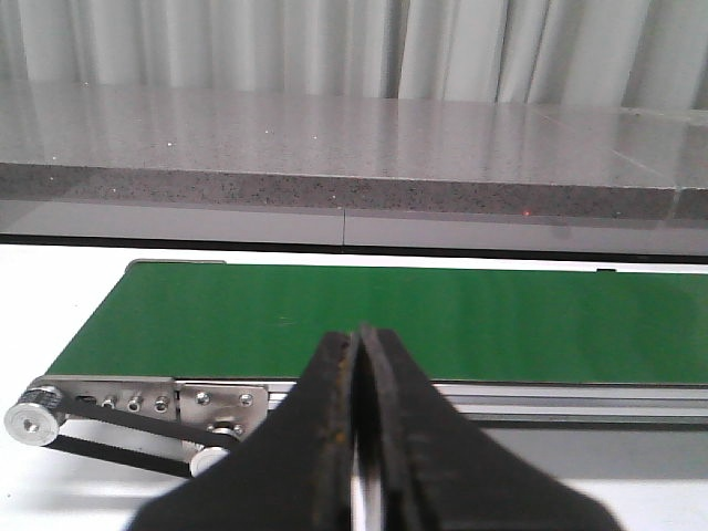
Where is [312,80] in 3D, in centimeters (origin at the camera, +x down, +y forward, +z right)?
(-30.4, 102.8, -8.0)

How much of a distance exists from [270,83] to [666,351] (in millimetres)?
848

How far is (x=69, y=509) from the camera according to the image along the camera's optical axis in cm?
30.8

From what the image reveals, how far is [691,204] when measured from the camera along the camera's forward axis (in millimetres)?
621

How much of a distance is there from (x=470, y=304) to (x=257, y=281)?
16.5 cm

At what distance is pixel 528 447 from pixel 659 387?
0.094 m

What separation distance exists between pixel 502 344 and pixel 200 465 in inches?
7.72

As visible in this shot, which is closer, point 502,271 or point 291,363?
point 291,363

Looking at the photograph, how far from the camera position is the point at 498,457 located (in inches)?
2.79

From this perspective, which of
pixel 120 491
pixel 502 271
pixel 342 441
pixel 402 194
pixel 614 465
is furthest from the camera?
pixel 402 194

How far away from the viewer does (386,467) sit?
7.5 cm

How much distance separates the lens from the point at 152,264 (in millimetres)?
442

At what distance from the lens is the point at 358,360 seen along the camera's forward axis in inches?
4.61

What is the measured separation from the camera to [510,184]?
1.995ft

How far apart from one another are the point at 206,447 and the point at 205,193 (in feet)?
1.210

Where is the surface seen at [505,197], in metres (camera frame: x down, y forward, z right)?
(-0.049, 0.616, 0.170)

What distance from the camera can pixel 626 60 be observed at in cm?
102.7

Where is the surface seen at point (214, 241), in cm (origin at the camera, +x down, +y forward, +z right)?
(0.1, 64.9, -16.8)

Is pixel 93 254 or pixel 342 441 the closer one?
pixel 342 441

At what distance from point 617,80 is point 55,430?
42.53 inches

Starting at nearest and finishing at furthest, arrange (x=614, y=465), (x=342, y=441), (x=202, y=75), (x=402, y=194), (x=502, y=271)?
(x=342, y=441), (x=614, y=465), (x=502, y=271), (x=402, y=194), (x=202, y=75)

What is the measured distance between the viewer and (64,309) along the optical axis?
50.8cm
